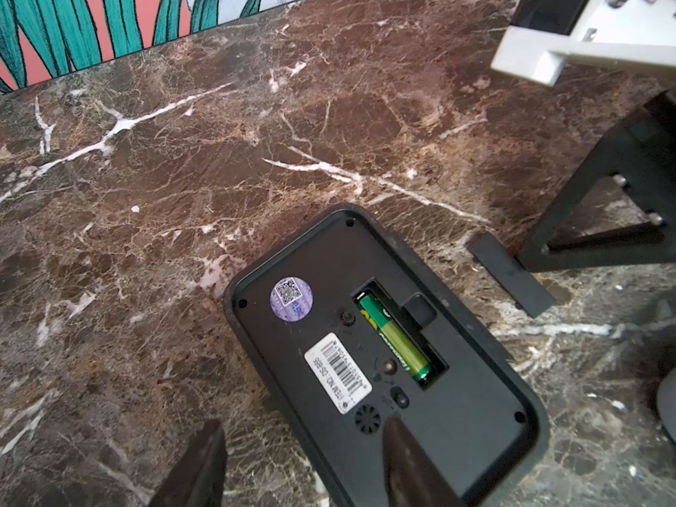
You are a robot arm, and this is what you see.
side shift to align with the green battery at <415, 363> = 59 mm to the right
the green battery at <415, 363> z distance from camera = 169 mm
